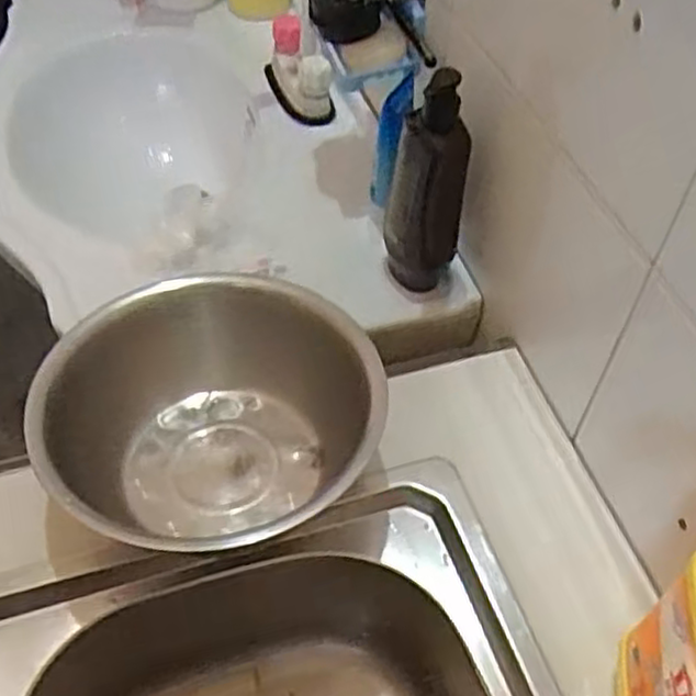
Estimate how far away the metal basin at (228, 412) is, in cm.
59.5
